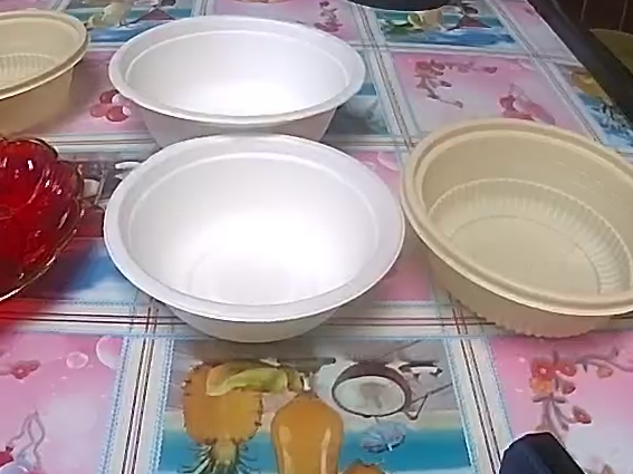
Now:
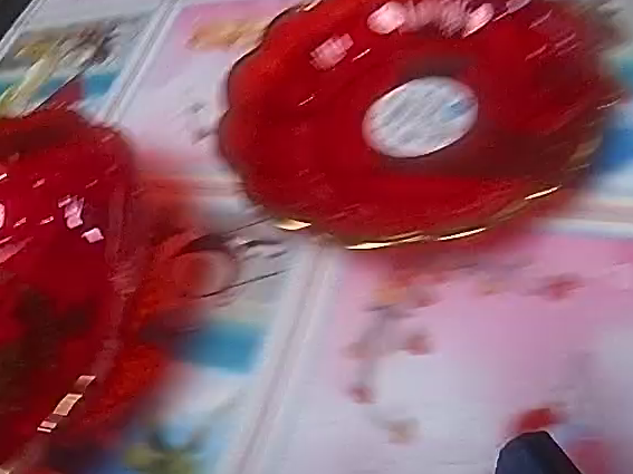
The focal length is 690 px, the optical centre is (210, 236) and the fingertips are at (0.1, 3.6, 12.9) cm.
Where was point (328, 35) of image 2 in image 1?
out of view
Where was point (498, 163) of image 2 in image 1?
out of view
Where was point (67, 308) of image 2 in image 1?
out of view
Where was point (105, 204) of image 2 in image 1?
out of view
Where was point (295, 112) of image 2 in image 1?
out of view
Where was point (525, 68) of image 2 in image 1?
[25, 214]
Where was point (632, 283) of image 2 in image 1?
[84, 364]
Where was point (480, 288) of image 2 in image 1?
out of view
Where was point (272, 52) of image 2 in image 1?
out of view
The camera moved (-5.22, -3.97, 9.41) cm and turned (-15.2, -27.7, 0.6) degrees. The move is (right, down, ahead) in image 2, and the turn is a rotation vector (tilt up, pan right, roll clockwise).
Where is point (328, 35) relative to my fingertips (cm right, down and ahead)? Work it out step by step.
In image 1: out of view, so can't triangulate
Depth by eye ≈ 30.5 cm
Right of the camera ≈ 5.5 cm
Down from the camera ≈ -9.3 cm
Offset = (right, down, depth) − fingertips = (5.5, -9.3, 30.5) − (0.1, 3.6, 12.9) = (5.4, -12.9, 17.6) cm
Is that point where the fingertips would close? no
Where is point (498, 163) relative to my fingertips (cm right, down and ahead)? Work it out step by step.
In image 1: out of view, so can't triangulate
Depth by eye ≈ 24.7 cm
Right of the camera ≈ 11.1 cm
Down from the camera ≈ -2.8 cm
Offset = (right, down, depth) − fingertips = (11.1, -2.8, 24.7) − (0.1, 3.6, 12.9) = (11.0, -6.4, 11.8) cm
Is that point where the fingertips would close? no
